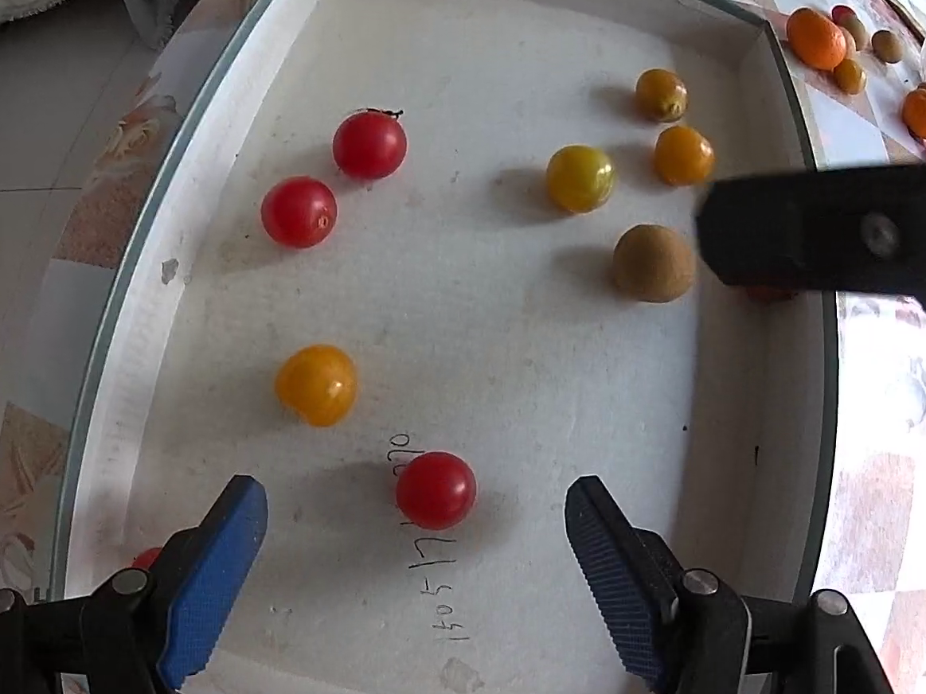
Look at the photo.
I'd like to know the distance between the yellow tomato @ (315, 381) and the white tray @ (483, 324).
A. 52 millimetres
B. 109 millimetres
A
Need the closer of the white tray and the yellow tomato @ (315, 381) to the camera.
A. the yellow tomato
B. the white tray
A
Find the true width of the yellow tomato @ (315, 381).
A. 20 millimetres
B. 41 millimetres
A
